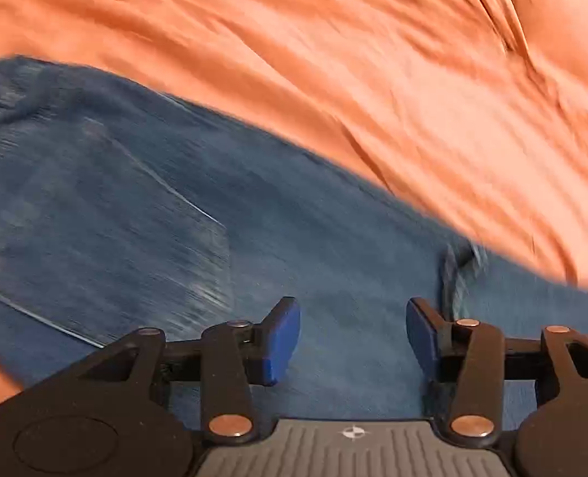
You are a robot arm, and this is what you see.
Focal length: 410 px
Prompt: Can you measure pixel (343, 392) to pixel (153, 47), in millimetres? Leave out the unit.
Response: 350

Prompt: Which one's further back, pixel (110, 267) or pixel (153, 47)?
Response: pixel (153, 47)

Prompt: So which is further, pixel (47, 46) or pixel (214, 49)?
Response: pixel (214, 49)

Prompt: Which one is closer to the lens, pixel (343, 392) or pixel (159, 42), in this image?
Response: pixel (343, 392)

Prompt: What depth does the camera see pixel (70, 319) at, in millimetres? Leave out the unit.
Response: 182

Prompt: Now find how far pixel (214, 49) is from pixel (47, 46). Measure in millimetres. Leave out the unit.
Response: 173

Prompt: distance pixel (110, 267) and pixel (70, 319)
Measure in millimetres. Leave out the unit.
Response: 40

